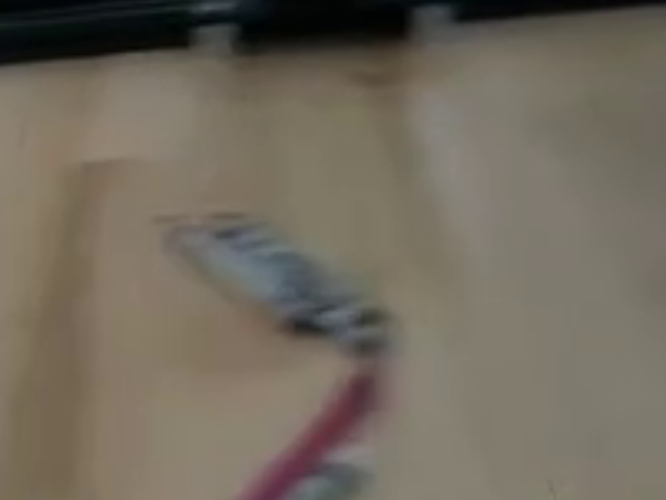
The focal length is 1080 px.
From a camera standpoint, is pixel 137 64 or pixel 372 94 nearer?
pixel 372 94

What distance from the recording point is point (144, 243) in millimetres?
405

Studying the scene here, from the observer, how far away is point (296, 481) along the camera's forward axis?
288 millimetres

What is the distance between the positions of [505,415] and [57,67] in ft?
1.11

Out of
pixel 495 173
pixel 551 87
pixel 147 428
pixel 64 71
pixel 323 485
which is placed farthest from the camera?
pixel 64 71

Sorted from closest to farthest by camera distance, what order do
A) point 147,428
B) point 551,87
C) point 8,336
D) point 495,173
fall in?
point 147,428 → point 8,336 → point 495,173 → point 551,87

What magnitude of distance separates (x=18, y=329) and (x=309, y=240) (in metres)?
0.11

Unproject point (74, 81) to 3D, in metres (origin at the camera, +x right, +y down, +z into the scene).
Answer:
(-0.130, -0.083, 0.536)

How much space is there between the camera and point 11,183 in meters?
0.45

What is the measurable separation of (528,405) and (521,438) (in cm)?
1.5

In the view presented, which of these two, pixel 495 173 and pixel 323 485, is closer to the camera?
pixel 323 485

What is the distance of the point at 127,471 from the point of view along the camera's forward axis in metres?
0.30

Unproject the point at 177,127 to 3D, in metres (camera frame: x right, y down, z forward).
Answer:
(-0.071, -0.054, 0.486)

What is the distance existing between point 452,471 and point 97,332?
0.13m

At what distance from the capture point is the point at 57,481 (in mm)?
297

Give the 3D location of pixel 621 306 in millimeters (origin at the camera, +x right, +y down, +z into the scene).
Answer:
(92, 19, 359)

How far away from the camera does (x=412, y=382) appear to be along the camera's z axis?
1.081 feet

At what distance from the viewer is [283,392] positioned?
1.072ft

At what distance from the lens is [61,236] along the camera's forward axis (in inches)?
16.25

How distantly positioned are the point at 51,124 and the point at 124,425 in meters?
0.22

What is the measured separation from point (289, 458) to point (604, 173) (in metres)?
0.20

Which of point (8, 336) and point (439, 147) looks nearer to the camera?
point (8, 336)

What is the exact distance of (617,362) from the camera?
1.096 ft
